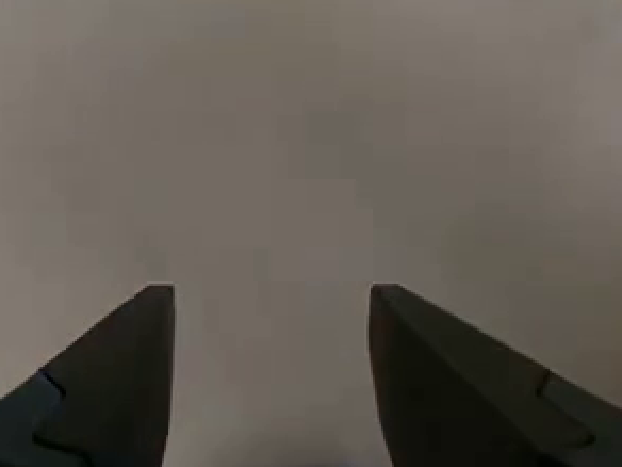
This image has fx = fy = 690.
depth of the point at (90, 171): 14.1 centimetres
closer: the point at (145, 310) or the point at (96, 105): the point at (145, 310)
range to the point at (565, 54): 13.2 centimetres
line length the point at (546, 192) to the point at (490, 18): 3.7 centimetres
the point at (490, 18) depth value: 12.9 centimetres
